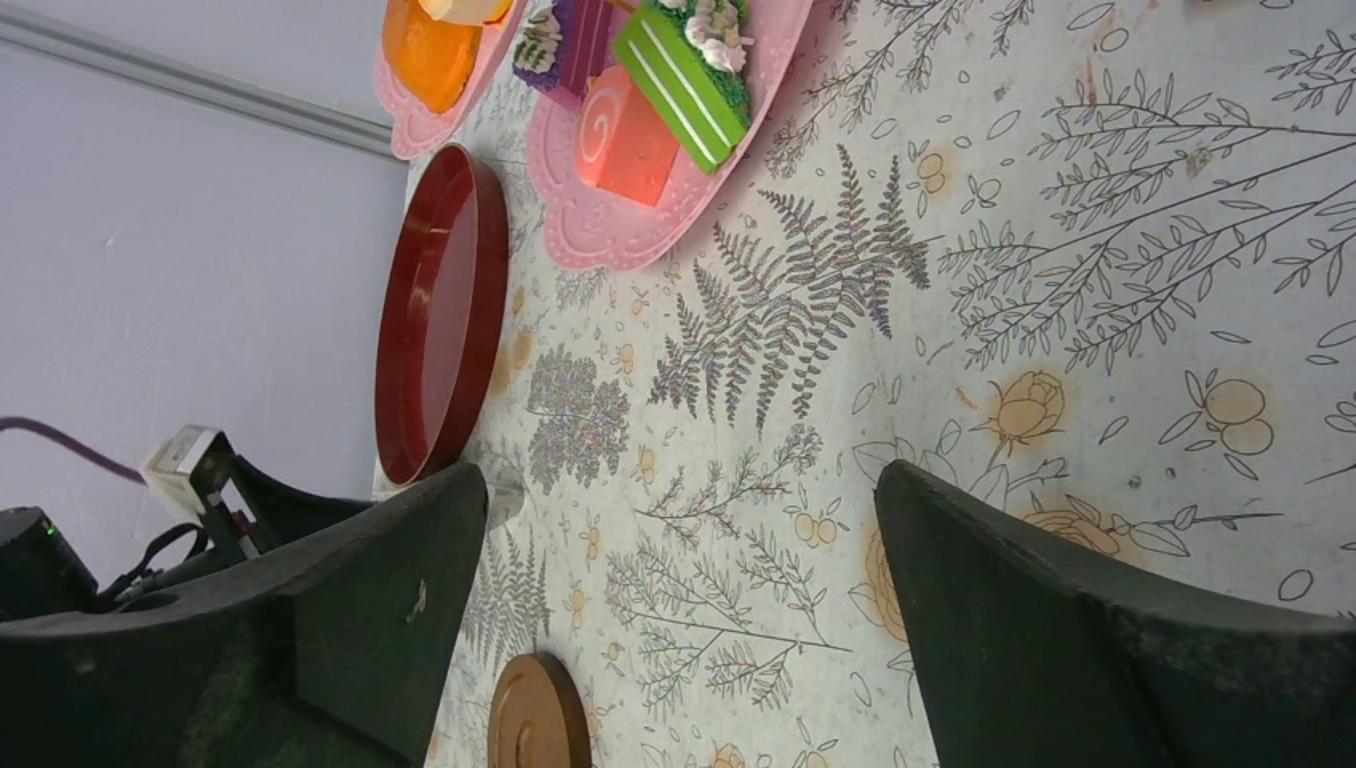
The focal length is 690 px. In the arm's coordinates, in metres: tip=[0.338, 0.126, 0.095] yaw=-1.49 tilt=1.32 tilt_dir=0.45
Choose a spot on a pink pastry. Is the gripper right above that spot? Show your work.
Pink pastry: pixel (624, 143)
Going straight down, the gripper lands at: (938, 499)
Gap right in the image ~ -0.123 m
Gap up in the image ~ 0.171 m
Image right, in the arm's axes = (cos(yaw), sin(yaw)) = (cos(-1.49), sin(-1.49)) = (0.081, -0.997)
Image up, in the arm's axes = (-sin(yaw), cos(yaw)) = (0.997, 0.081)
Move = gap right * image right + gap up * image up = -0.123 * (0.081, -0.997) + 0.171 * (0.997, 0.081) = (0.161, 0.136) m
New position = tip + move = (0.338, 0.126) + (0.161, 0.136) = (0.499, 0.262) m
Distance to move = sqrt(0.161**2 + 0.136**2) = 0.211 m
Lined up (within 0.02 m)? 0.211 >= 0.02, so no
